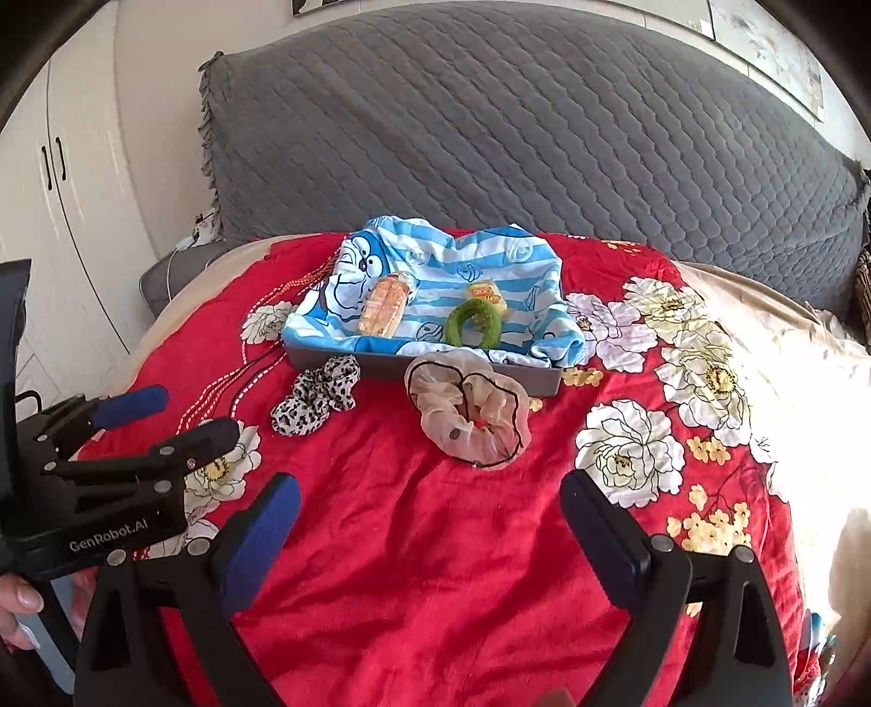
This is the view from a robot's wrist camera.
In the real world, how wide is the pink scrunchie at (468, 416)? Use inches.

Roughly 3.0 inches

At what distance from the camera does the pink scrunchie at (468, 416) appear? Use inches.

Roughly 10.8 inches

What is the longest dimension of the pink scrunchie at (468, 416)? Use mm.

Roughly 113 millimetres

